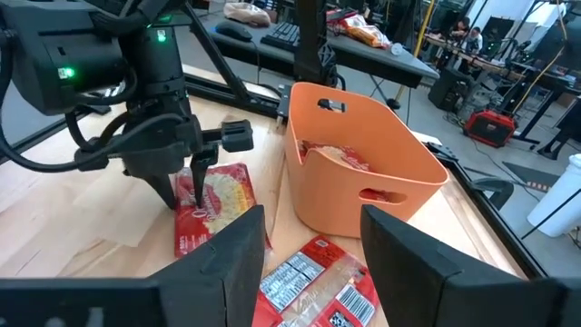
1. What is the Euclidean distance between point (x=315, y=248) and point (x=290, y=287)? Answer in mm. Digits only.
68
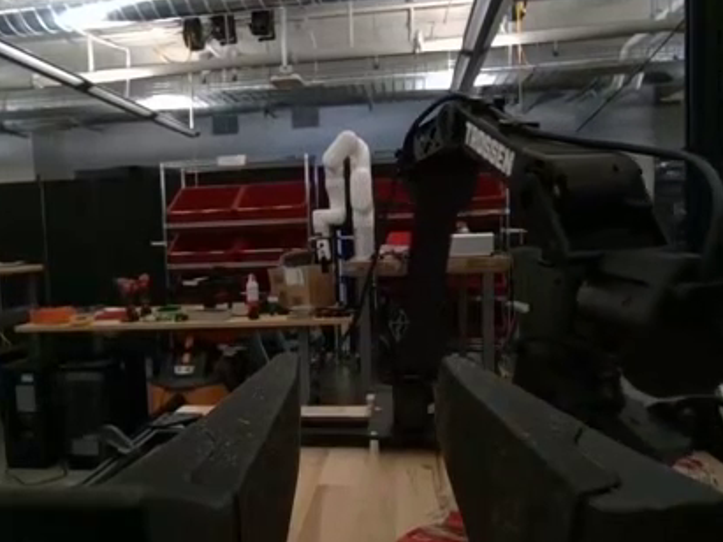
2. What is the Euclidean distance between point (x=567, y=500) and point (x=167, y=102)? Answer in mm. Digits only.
5135
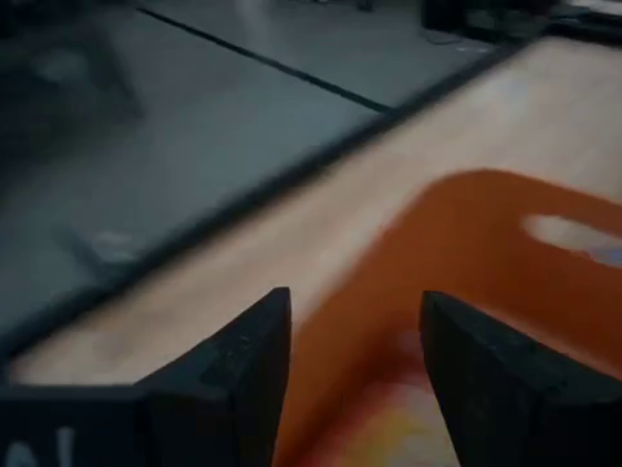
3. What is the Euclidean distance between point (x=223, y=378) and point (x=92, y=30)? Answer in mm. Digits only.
3256
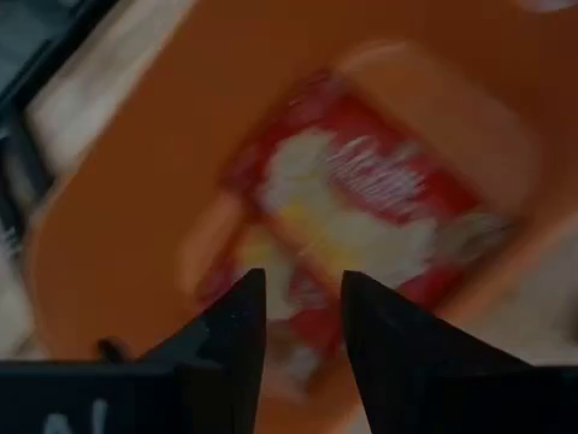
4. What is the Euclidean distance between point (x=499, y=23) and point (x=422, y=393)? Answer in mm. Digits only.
204
